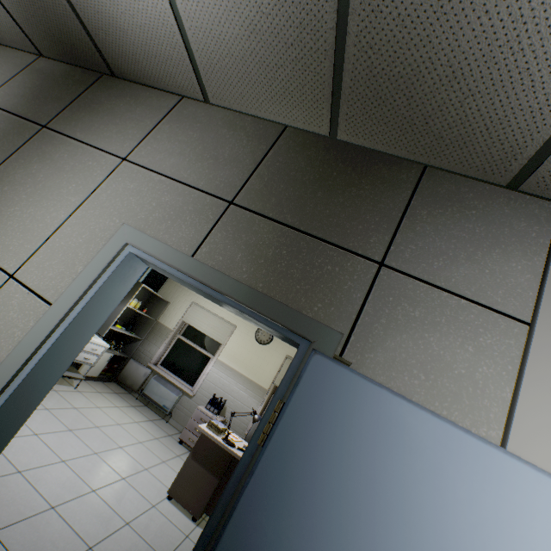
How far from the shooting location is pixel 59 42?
91.6 inches

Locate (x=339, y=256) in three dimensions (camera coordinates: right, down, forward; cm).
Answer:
(33, -10, 142)

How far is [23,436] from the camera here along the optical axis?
3.01 meters

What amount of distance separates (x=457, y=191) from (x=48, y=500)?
400 cm

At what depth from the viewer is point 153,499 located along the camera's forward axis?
326cm

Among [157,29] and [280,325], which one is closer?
[280,325]

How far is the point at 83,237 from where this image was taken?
1677 mm

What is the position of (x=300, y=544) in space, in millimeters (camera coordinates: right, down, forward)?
(81, 856, 876)

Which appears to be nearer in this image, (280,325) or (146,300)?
(280,325)

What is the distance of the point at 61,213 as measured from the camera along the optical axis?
70.1 inches

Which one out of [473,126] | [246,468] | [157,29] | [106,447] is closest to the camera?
[246,468]

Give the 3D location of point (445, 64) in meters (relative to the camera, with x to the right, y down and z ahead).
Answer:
(0.70, -0.88, 1.14)

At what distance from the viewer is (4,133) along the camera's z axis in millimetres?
2229

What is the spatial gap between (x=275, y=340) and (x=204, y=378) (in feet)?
5.84

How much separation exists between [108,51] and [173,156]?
1109mm

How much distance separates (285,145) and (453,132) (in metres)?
0.93

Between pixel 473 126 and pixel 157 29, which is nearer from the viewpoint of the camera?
pixel 473 126

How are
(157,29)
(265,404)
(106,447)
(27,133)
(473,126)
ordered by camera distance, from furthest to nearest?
(265,404) > (106,447) > (27,133) > (157,29) > (473,126)

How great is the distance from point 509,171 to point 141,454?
519 cm

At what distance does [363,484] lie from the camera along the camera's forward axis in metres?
0.91

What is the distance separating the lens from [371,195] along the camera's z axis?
5.07ft

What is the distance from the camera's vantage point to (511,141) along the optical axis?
125 centimetres

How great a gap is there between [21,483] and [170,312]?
14.8 ft
